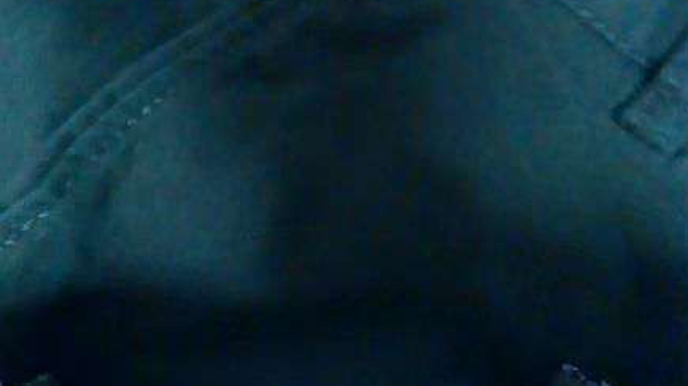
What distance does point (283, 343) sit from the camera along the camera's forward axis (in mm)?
108

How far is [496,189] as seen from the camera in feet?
0.39

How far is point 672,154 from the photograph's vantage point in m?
0.12

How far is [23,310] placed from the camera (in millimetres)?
105

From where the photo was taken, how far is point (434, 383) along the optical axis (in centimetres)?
10.8

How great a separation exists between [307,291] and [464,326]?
0.113 feet

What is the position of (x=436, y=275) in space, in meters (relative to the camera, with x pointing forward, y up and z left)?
(0.115, -0.018, -0.020)

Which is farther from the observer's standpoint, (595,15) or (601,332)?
(595,15)

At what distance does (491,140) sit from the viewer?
4.84 inches

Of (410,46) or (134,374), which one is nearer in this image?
(134,374)

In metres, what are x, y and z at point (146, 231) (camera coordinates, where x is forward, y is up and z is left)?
(0.110, -0.008, 0.043)

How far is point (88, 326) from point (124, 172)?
3.5 cm

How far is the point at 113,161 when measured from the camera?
0.11 metres

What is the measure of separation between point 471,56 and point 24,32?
4.39 inches

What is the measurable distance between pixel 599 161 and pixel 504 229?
0.03 m

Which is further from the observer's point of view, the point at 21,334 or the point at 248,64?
the point at 248,64

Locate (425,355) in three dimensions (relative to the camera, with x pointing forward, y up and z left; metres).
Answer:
(0.109, -0.034, -0.017)

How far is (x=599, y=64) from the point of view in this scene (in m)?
0.13

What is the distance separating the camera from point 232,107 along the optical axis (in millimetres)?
122

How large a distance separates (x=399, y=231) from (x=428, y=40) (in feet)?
0.16

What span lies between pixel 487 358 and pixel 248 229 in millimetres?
58
